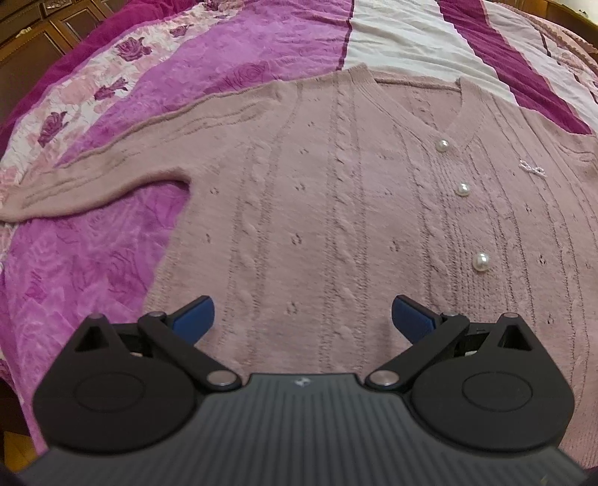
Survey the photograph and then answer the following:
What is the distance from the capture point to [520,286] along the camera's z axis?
15.7cm

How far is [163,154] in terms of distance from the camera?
27.4cm

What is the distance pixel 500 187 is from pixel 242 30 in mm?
685

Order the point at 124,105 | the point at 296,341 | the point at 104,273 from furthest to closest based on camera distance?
the point at 124,105 > the point at 104,273 > the point at 296,341

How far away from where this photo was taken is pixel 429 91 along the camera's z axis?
32.0 centimetres

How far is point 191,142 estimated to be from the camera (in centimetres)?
28.1

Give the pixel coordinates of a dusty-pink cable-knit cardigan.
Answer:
[337, 209]

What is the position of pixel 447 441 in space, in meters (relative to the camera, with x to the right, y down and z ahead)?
(0.028, 0.041, 0.036)

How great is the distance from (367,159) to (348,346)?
0.542 ft

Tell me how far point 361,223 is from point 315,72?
11.24 inches

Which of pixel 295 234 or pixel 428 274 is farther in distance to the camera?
pixel 295 234

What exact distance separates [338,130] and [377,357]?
0.725 feet

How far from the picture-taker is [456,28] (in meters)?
0.52

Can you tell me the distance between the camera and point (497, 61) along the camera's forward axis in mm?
409

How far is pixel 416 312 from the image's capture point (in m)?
0.11

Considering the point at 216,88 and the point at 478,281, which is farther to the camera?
the point at 216,88

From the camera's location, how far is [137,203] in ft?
0.77

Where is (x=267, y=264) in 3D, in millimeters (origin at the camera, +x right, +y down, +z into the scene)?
(-25, 25, 193)
